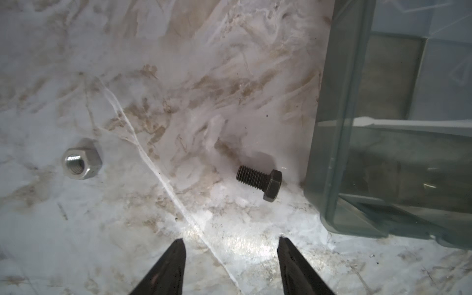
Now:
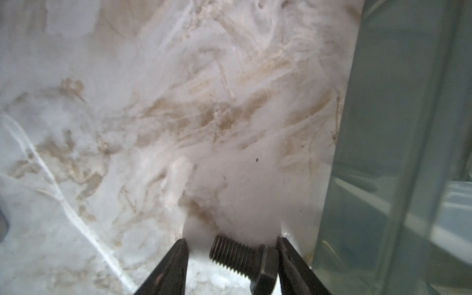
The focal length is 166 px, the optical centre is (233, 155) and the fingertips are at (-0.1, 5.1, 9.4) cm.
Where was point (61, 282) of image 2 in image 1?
[133, 203]
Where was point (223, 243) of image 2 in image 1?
[245, 169]
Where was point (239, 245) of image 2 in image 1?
[255, 171]
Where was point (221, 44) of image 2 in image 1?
[244, 41]
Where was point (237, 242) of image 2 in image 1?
[254, 169]
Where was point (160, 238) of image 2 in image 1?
[201, 171]
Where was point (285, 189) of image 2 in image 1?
[286, 135]
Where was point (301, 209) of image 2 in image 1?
[296, 149]
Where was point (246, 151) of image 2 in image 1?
[260, 110]
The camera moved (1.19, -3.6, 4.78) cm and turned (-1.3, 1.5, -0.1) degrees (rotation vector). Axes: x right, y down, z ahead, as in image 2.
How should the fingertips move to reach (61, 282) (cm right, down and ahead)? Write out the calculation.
In image 1: (133, 203)
Lens distortion: small
Without the rotation = (133, 203) rotated by (1.3, -1.5, 0.1) degrees = (128, 200)
Parallax in y = 200 - 282 = -82 px
Pixels from centre = 200 - 155 = 45 px
Depth = (focal length * move down - pixels from centre * move ahead) / parallax = (166 * (-3.6) - 45 * 4.78) / (-82) = (-597.6 - 215.1) / (-82) = -812.7 / (-82) = 9.9 cm
Right of the camera ~ -10.4 cm
Down from the camera ~ 7.1 cm
Offset = (right, down, depth) - fingertips = (-10.4, 7.1, 9.9) - (-0.1, 5.1, 9.4) = (-10.3, 2.0, 0.5) cm
Between the fingers? no
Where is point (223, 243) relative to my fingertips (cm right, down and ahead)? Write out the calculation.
In image 1: (245, 169)
Lens distortion: small
Without the rotation = (245, 169) rotated by (1.3, -1.5, 0.1) degrees = (241, 165)
Parallax in y = 165 - 243 = -78 px
Pixels from centre = 165 - 155 = 10 px
Depth = (focal length * move down - pixels from centre * move ahead) / parallax = (166 * (-3.6) - 10 * 4.78) / (-78) = (-597.6 - 47.8) / (-78) = -645.4 / (-78) = 8.3 cm
Right of the camera ~ -0.5 cm
Down from the camera ~ 4.1 cm
Offset = (right, down, depth) - fingertips = (-0.5, 4.1, 8.3) - (-0.1, 5.1, 9.4) = (-0.4, -1.0, -1.1) cm
Between the fingers? maybe
